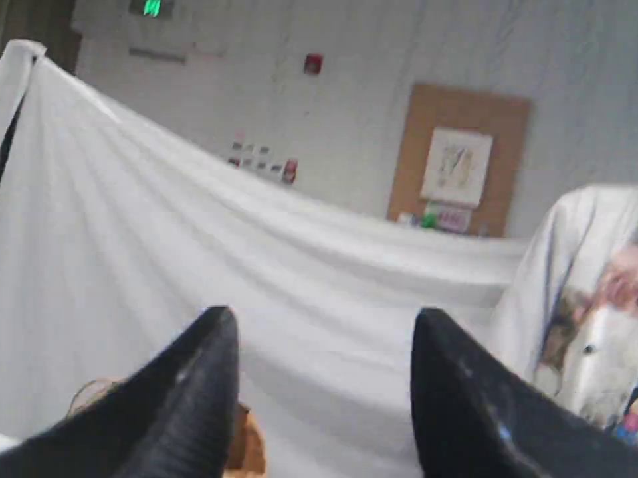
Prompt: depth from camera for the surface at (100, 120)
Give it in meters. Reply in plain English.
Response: Looks like 1.55 m.

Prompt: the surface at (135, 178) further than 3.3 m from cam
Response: no

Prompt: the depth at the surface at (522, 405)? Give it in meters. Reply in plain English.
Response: Roughly 0.08 m.

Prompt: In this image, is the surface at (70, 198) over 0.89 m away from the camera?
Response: yes

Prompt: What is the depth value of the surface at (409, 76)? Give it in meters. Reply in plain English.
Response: It's 3.24 m away.

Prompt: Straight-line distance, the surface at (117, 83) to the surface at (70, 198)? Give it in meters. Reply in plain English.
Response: Estimated: 2.34 m.

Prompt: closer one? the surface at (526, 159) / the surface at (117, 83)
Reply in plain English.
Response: The surface at (526, 159) is closer.

